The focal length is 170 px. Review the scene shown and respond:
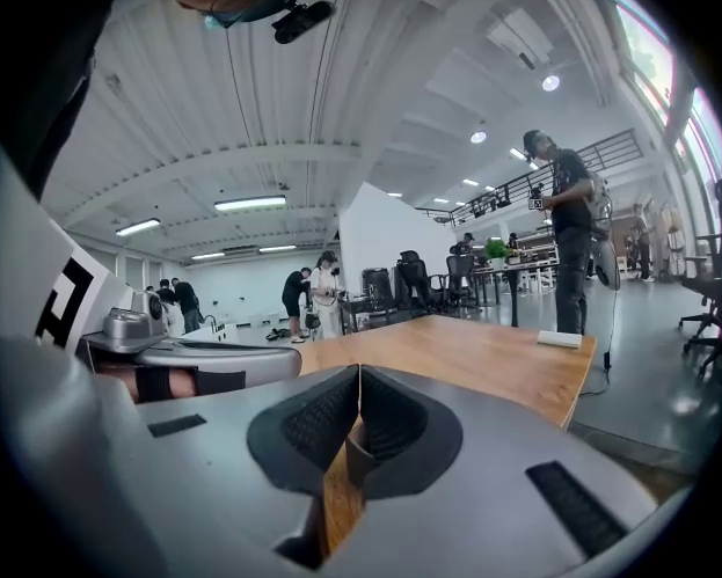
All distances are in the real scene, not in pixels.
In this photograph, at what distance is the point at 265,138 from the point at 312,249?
178.63 inches

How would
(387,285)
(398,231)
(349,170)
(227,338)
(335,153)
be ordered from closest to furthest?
(335,153), (349,170), (227,338), (387,285), (398,231)

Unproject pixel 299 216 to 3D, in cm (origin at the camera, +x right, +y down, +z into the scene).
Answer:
(-139.1, -164.4, 363.6)

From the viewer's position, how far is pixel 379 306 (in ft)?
7.072

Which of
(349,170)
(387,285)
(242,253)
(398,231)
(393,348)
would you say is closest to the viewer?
(393,348)

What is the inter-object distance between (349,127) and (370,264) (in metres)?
2.684

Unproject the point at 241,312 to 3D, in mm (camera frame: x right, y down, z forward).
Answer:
(-4152, 834, 5384)

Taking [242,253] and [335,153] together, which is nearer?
[335,153]

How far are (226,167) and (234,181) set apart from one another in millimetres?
671

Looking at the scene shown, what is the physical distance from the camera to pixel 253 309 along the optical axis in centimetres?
551.3

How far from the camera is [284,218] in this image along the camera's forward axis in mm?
3869

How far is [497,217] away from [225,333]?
7.988 meters

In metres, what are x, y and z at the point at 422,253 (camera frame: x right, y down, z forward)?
(1.710, -0.995, 4.634)

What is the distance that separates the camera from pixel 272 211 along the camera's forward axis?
135.08 inches

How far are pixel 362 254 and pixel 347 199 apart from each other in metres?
1.228

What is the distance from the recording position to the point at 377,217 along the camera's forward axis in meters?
4.109

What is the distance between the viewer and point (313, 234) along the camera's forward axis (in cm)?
516.2

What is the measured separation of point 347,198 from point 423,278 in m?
2.026

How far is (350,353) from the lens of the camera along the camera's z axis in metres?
0.759

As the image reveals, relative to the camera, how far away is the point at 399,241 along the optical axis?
4.328 m

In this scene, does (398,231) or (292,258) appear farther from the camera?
(292,258)

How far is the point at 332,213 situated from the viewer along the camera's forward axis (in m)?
3.787

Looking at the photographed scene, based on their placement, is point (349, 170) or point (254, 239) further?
point (254, 239)
